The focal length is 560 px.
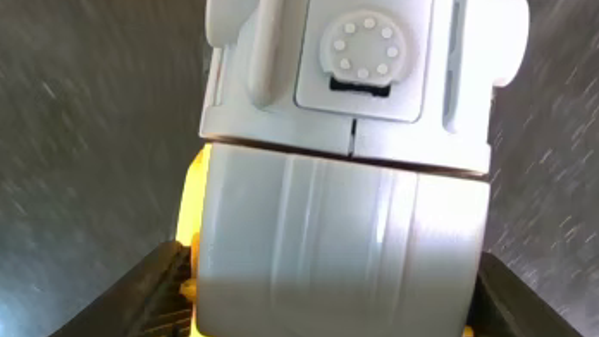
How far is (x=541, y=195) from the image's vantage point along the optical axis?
191 millimetres

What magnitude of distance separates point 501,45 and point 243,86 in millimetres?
40

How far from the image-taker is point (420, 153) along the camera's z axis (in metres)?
0.080

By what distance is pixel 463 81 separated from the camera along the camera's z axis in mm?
80

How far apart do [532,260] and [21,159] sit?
0.600 feet

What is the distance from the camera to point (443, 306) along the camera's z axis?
0.268 feet

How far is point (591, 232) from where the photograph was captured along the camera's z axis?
189mm

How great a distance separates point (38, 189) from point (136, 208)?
3.7 centimetres

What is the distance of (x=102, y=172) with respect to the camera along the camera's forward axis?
7.90 inches

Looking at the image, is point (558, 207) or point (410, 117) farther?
point (558, 207)

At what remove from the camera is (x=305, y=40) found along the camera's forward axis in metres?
0.081

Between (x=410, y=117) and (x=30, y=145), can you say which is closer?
(x=410, y=117)

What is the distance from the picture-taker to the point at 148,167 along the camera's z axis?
0.656ft

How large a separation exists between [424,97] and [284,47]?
22mm

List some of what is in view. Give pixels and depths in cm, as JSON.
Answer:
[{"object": "grey-and-white robot toy", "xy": [351, 61], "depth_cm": 7.9}]

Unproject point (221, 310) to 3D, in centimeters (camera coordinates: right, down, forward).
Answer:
(-1.1, 2.0, 8.3)

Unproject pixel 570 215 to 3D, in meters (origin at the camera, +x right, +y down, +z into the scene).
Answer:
(0.092, 0.016, 0.190)
